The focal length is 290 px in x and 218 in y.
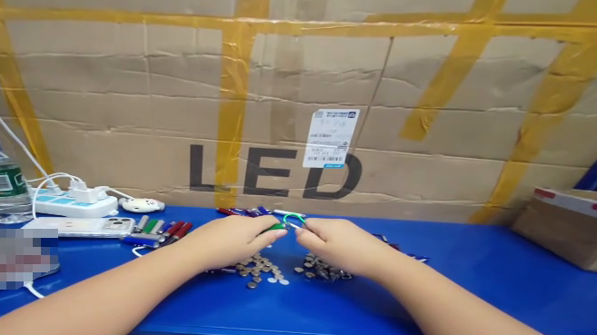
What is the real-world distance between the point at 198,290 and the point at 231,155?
1.183ft

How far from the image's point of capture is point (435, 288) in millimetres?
265

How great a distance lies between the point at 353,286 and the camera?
347 mm

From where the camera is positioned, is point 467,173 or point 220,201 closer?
point 220,201

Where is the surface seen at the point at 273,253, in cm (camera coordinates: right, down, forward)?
(-3.0, 15.2, 37.7)

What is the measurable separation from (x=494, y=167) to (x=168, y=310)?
66.2 centimetres

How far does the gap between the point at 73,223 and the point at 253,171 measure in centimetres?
34.1

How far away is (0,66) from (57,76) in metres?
0.090

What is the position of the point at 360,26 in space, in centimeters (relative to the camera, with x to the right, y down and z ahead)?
(7.5, -25.7, 53.8)

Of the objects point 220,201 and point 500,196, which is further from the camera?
point 500,196

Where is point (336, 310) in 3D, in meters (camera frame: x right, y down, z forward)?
(0.047, 0.206, 0.299)

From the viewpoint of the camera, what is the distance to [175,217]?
20.21 inches

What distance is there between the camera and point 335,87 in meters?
0.553

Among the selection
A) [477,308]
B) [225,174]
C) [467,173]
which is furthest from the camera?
[467,173]

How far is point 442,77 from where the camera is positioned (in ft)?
1.864

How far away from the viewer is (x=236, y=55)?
508mm

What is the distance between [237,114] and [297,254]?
334mm

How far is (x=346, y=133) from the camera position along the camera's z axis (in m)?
0.579

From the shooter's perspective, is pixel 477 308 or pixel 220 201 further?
pixel 220 201

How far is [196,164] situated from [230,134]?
9.7cm

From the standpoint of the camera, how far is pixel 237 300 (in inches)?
10.45

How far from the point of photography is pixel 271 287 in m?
0.300

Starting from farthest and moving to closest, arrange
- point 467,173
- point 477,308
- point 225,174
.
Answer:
1. point 467,173
2. point 225,174
3. point 477,308
